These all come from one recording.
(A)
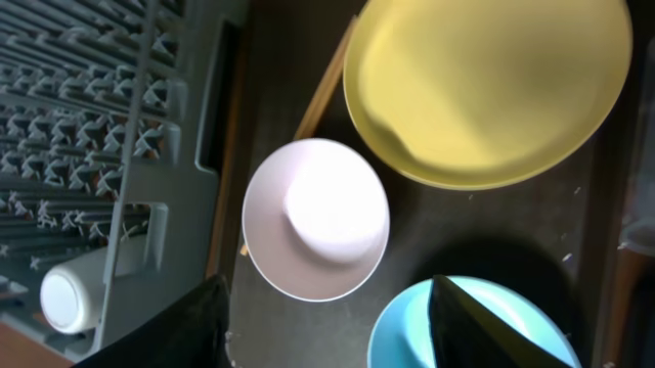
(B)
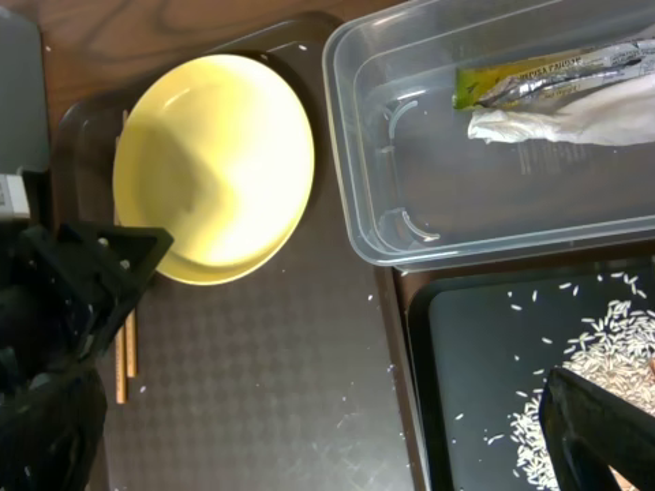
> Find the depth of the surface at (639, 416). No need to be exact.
about 7 cm
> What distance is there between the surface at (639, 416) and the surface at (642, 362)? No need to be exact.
about 25 cm
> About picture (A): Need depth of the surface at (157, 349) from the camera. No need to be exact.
about 6 cm
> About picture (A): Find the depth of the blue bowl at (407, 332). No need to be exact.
about 25 cm
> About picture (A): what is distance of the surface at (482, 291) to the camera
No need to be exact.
about 21 cm
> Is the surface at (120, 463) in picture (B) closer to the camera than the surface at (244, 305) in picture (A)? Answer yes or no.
no
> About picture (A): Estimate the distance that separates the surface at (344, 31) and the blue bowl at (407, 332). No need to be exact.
about 26 cm
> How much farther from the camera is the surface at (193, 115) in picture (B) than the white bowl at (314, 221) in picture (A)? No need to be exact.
8 cm
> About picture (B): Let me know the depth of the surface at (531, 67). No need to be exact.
about 26 cm
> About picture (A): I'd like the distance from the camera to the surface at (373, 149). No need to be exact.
about 26 cm
